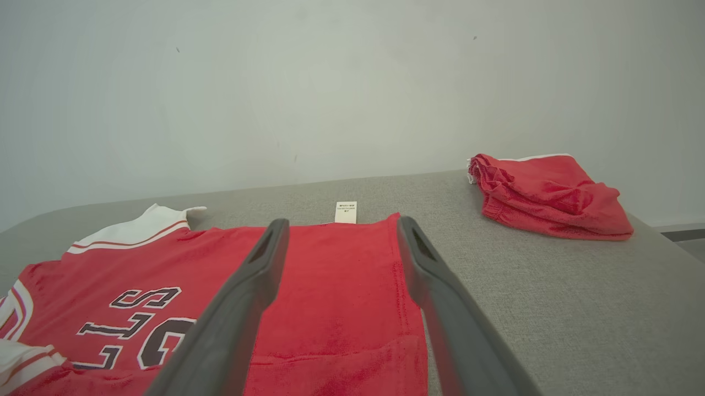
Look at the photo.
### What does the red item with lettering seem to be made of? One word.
Fabric

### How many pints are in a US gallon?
Eight pints.

### Distance of the spot at [641, 281] relative to the hem at [341, 286]? Answer in mm. Answer in JSON.
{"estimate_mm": 274}

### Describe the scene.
A red jersey with dark, white-edged lettering and white striped trim lies spread on a grey surface, with another red garment bunched up on the right. A small white card lies beyond the jersey, in front of a plain pale wall. Two dark gripper fingers reach in from the bottom.

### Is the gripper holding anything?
No, it's empty.

